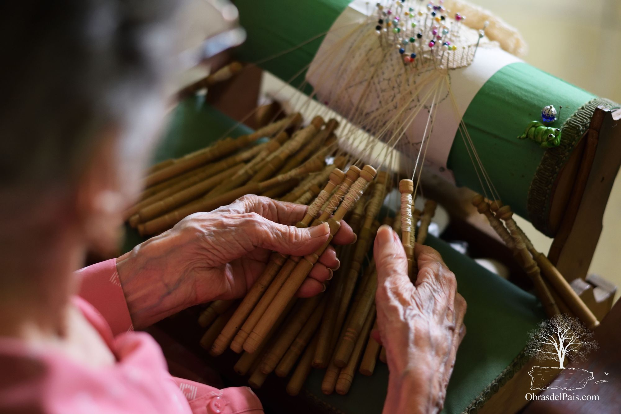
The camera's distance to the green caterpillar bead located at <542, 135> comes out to fifty-eight centimetres.
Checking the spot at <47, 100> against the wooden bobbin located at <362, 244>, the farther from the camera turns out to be the wooden bobbin located at <362, 244>.
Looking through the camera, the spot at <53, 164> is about thirty-five centimetres away.
